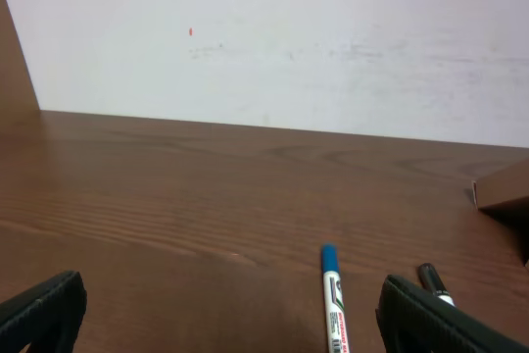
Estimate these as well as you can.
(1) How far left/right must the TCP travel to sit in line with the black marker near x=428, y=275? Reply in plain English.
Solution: The TCP must translate sideways to align with the black marker near x=428, y=275, by 18.9 centimetres right.
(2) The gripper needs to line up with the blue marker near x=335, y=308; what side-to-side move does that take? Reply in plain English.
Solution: Lining my fingers up with the blue marker near x=335, y=308 takes a sideways move of 8.8 centimetres right.
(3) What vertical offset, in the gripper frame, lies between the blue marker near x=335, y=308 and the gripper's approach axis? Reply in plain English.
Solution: The up/down move of the end effector in its own frame that lines it up with the blue marker near x=335, y=308 is 14.0 centimetres down.
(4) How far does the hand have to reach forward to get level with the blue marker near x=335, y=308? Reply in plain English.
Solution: Looking down the gripper's axis, the fingertips are behind the blue marker near x=335, y=308 by 11.7 centimetres.
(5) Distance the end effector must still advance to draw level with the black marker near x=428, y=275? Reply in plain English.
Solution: Looking down the gripper's axis, the fingertips are behind the black marker near x=428, y=275 by 15.8 centimetres.
